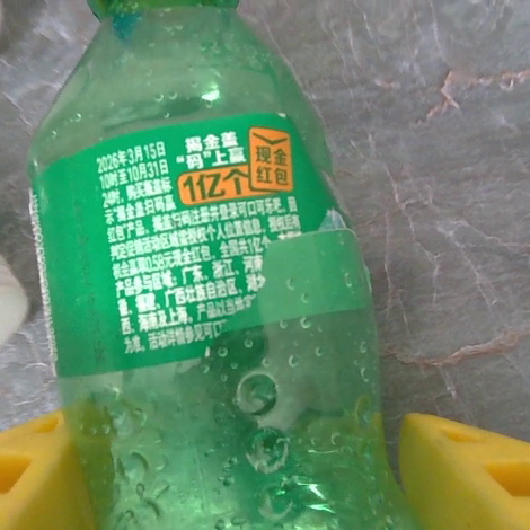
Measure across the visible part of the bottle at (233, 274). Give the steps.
Actual size: about 5.5 cm
Edges: (45, 313), (359, 249)
Apparent size = sqrt((359 - 45)^2 + (313 - 249)^2) = 320 px
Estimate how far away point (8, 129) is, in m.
0.146
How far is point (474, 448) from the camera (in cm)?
7.4
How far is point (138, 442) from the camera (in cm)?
6.5
